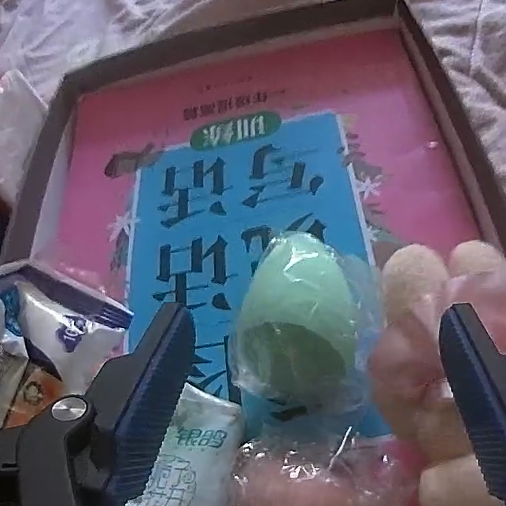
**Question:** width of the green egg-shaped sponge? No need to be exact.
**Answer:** 4 centimeters

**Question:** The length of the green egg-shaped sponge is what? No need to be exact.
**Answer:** 6 centimeters

